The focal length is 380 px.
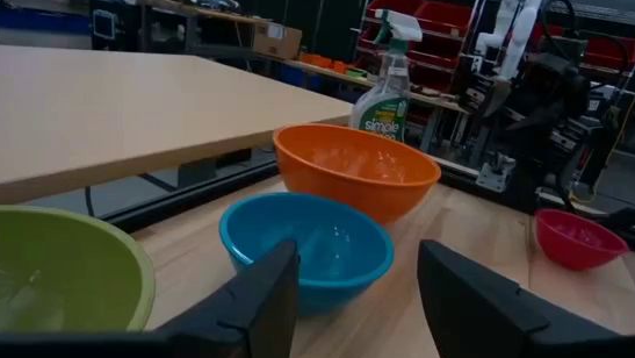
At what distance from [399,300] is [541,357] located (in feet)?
1.10

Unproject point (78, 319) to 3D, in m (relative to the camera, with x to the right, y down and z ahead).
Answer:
(-0.156, 0.091, 0.246)

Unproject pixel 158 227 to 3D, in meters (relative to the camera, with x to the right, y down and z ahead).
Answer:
(-0.173, 0.053, 0.414)

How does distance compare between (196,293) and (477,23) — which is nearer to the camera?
(196,293)

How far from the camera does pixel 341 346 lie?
11.83 inches

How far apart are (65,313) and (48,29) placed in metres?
3.71

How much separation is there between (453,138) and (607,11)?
2.40 meters

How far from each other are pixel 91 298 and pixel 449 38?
4.98 m

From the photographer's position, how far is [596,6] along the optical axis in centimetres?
420.2

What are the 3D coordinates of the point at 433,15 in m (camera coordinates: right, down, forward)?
(1.423, -1.991, 4.598)

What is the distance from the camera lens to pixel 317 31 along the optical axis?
4.81 m

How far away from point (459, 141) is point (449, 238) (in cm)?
366.2

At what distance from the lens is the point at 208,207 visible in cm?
47.6

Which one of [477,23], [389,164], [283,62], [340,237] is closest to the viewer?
[340,237]

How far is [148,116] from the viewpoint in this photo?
641mm

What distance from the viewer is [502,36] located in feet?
8.55

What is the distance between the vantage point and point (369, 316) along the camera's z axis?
1.118 feet

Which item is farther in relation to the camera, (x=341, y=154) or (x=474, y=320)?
(x=341, y=154)

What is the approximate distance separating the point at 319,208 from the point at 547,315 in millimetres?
331

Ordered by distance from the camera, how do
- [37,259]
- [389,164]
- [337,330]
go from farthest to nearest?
[389,164], [337,330], [37,259]

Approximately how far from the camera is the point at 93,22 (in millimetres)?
3182

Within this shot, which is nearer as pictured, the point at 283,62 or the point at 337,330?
the point at 337,330

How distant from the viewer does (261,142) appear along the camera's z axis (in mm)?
699
